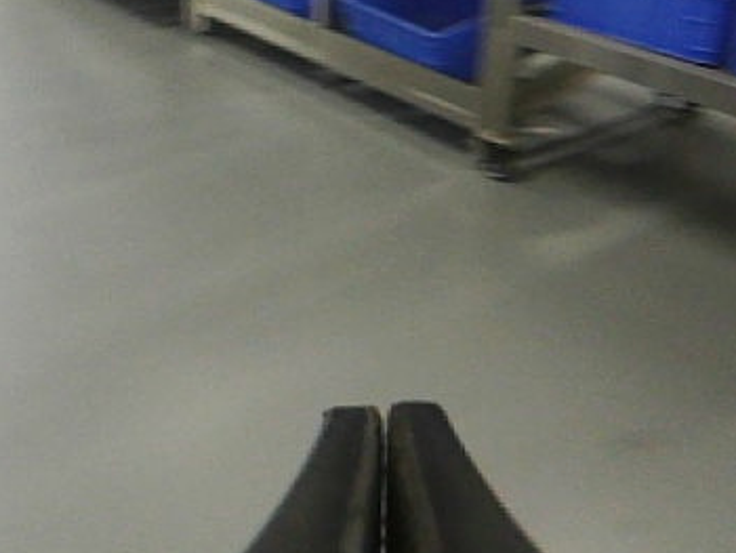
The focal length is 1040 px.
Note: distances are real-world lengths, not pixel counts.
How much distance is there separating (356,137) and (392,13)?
0.34m

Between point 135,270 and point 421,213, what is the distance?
62.8 cm

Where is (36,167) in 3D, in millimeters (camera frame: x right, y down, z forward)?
(-770, -256, 2424)

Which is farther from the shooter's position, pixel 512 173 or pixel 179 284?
pixel 512 173

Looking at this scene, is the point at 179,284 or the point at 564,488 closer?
the point at 564,488

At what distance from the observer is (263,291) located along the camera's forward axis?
1.95m

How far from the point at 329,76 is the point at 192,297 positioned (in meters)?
1.24

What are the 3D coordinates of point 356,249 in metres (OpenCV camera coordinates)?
(-0.024, -0.056, 2.109)

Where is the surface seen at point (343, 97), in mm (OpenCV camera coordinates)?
(-67, -494, 2847)

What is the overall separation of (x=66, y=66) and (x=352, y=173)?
1.10 metres

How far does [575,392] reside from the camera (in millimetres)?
1716

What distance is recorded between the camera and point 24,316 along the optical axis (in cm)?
186.3

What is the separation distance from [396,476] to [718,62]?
6.769ft

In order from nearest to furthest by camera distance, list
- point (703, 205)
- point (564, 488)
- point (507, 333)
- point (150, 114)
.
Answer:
point (564, 488), point (507, 333), point (703, 205), point (150, 114)

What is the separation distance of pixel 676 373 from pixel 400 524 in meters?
1.76

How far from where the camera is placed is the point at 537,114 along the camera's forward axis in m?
2.69

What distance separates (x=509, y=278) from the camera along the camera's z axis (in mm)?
2031

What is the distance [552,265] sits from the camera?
81.73 inches

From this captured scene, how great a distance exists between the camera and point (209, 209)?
224.8 cm

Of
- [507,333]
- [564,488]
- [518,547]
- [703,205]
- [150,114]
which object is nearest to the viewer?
[518,547]

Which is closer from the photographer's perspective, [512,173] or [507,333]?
[507,333]

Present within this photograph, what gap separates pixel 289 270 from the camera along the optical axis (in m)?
2.03

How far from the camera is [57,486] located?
58.34 inches
